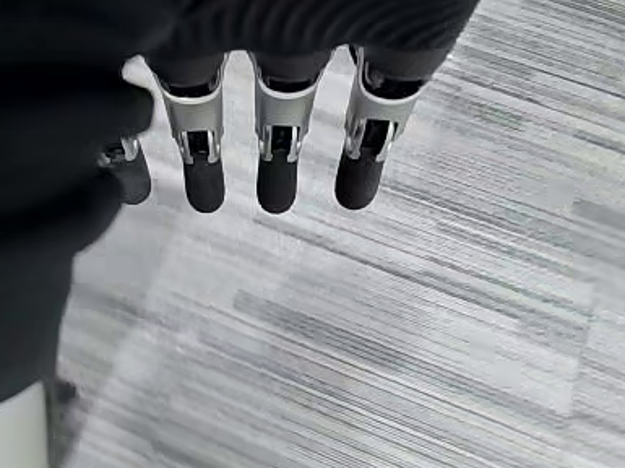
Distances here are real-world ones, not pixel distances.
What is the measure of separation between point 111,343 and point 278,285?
0.743 feet

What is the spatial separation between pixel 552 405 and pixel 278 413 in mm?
323

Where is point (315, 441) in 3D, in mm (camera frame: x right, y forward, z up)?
(5, 577, -240)

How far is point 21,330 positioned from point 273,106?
0.12 meters

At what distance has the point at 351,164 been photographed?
193 millimetres

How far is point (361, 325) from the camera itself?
2.133 ft

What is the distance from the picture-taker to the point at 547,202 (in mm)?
763

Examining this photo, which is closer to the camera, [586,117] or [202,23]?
[202,23]

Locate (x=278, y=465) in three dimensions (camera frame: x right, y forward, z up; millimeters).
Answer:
(-37, 560, -265)

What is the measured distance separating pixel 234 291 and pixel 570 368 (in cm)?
41.9

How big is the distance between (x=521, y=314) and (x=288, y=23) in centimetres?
66.2

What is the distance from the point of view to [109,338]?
604 millimetres

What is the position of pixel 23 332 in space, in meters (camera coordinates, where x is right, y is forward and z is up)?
(-0.035, 0.057, -0.012)

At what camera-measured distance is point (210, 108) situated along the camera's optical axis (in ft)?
0.55

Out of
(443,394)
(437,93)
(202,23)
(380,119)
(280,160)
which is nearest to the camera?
(202,23)

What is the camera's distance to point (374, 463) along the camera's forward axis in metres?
0.57

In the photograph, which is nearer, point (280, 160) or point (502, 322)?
point (280, 160)

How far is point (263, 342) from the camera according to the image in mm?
626

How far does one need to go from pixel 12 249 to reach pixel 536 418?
677mm

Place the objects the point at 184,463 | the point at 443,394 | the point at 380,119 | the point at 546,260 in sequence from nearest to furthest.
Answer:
the point at 380,119 < the point at 184,463 < the point at 443,394 < the point at 546,260

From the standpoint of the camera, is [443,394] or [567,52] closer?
[443,394]

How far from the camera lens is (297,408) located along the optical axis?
0.59m

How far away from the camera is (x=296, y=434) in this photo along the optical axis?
0.58 m
